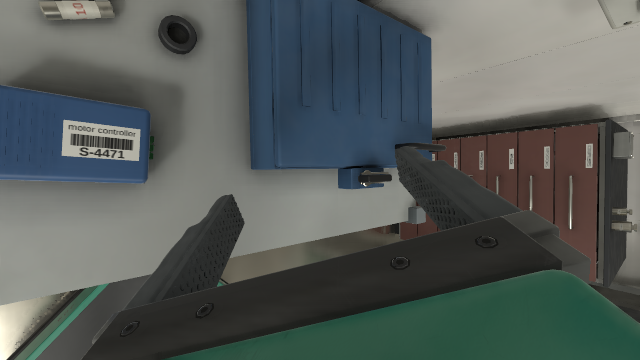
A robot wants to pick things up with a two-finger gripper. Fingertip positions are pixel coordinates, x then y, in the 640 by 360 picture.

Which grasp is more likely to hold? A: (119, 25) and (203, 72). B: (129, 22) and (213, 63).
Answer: B

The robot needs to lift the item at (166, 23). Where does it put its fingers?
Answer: [[147, 19], [203, 54]]

